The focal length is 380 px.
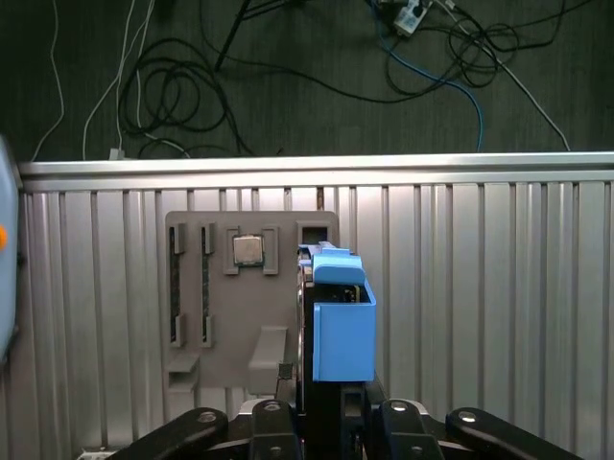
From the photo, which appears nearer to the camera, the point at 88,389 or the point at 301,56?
the point at 88,389

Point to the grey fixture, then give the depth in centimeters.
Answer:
(222,317), 46.5 centimeters

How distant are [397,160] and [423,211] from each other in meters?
0.071

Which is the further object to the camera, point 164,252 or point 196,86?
point 196,86

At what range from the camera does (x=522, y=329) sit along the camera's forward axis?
475 millimetres

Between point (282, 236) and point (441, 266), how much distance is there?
0.662 ft

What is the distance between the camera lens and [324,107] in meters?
1.301

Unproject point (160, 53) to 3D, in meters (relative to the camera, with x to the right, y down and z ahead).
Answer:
(-0.506, -0.629, 1.299)

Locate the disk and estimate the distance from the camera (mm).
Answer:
(342, 331), 113 mm

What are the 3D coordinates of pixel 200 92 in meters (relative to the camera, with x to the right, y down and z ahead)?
(-0.369, -0.491, 1.299)

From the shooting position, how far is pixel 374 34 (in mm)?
1294

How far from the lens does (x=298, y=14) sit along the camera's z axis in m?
1.290

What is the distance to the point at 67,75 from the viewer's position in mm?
1308

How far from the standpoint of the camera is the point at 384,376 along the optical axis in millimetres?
477

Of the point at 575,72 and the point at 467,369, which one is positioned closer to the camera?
the point at 467,369

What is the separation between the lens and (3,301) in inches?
17.11

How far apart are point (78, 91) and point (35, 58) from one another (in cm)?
19.1

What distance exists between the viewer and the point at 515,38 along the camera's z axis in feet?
4.237

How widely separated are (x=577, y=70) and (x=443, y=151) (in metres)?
0.541
